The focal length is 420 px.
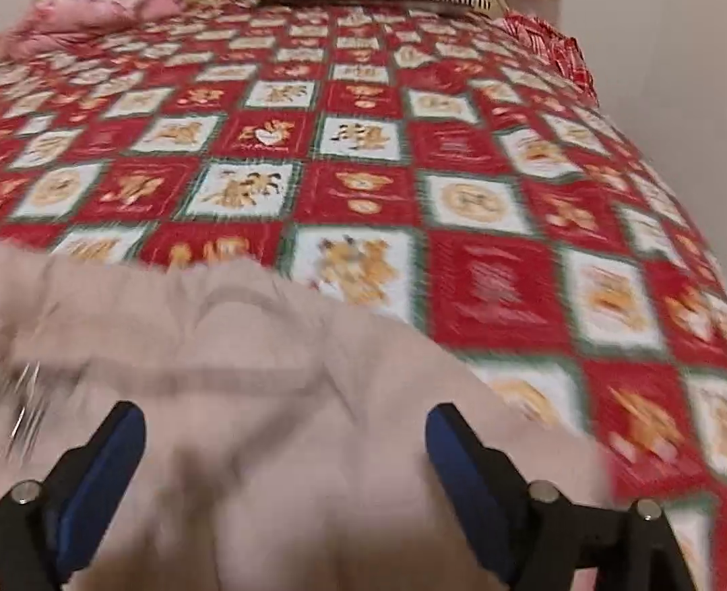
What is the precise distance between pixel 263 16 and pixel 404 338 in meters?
0.94

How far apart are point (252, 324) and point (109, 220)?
0.611 ft

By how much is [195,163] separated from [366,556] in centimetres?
33.6

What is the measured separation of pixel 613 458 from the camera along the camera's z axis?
18.8cm

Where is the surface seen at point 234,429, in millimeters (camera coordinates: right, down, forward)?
(-51, 55, 157)

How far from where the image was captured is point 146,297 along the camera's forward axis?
0.20 metres

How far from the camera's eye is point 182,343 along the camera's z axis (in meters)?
0.18

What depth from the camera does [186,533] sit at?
125 millimetres

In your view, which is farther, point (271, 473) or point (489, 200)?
point (489, 200)

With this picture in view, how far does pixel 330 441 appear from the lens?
6.46 inches

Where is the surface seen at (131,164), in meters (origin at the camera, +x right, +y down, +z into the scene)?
(-0.215, -0.127, 0.334)

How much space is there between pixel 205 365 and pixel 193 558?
3.43 inches

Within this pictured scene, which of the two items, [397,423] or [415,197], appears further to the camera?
[415,197]

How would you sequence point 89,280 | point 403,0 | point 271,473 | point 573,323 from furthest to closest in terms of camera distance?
1. point 403,0
2. point 573,323
3. point 89,280
4. point 271,473

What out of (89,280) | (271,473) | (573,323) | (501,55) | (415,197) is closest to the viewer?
(271,473)

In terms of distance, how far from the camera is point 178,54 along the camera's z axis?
0.59 meters

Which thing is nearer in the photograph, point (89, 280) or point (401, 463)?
point (401, 463)

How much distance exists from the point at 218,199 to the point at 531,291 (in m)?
0.24

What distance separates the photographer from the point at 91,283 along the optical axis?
0.20m

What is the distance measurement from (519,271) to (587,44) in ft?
5.05

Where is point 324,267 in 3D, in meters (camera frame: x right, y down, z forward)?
(-0.025, -0.017, 0.262)

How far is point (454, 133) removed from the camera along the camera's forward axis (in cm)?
40.8

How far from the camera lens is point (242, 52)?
0.58 metres
